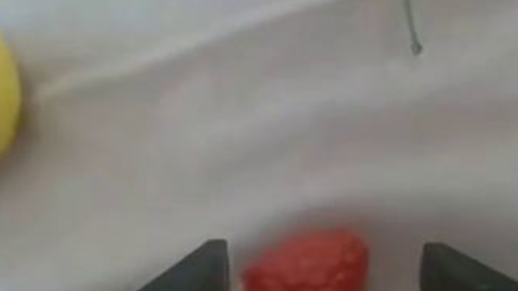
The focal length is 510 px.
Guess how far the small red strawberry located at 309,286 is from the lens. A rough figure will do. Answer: 0.11 m
